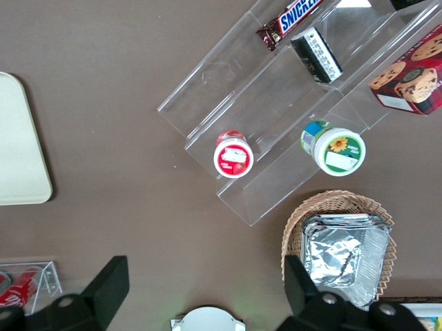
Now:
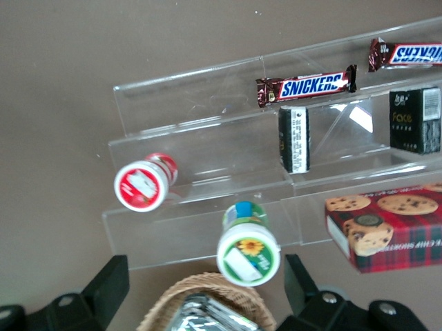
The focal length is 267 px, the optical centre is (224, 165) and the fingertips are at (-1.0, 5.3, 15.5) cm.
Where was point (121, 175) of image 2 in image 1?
[217, 158]
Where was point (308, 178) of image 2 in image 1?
[345, 78]
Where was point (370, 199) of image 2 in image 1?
[404, 60]
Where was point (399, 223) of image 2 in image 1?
[437, 61]
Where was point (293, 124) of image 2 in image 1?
[311, 45]
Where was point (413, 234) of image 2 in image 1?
out of view
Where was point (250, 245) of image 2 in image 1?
[338, 143]
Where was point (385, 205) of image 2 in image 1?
[419, 57]
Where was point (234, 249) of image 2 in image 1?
[328, 152]
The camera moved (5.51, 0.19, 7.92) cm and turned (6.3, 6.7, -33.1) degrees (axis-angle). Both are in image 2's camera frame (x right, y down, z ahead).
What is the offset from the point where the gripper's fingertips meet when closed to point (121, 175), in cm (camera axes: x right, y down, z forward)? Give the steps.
Match in image 1: (217, 158)
Lens distortion: small
Without the rotation = (217, 158) rotated by (-6.3, -6.7, 33.1) degrees = (184, 174)
Shift in x = 184 − 121 = 63 px
Pixels from centre = 184 − 224 = -40 px
Depth = (focal length × move right − pixels from centre × move ahead) / shift = (267 × 5.51 − (-40) × 7.92) / 63 = (1471.17 − (-316.8)) / 63 = 1787.97 / 63 = 28.4 cm
Right of the camera = (x − centre x) × depth / focal length = (121 − 224) × 28.4 / 267 = -11.0 cm
Down from the camera = (y − centre y) × depth / focal length = (175 − 165) × 28.4 / 267 = 1.1 cm
From the fingertips = (right, down, depth) − fingertips = (-11.0, 1.1, 28.4) − (-1.0, 5.3, 15.5) = (-10.0, -4.2, 12.9) cm
Would the fingertips close on that exact spot? no
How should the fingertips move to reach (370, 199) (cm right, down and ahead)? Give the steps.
Match in image 1: (404, 60)
Lens distortion: small
Without the rotation = (404, 60) rotated by (-6.3, -6.7, 33.1) degrees = (378, 193)
Shift in x = 378 − 370 = 8 px, too small to triangulate
Estimated depth ≈ 27.9 cm
Right of the camera ≈ 15.4 cm
Down from the camera ≈ 3.6 cm
From the fingertips = (right, down, depth) − fingertips = (15.4, 3.6, 27.9) − (-1.0, 5.3, 15.5) = (16.4, -1.7, 12.4) cm
Would the fingertips close on that exact spot? no
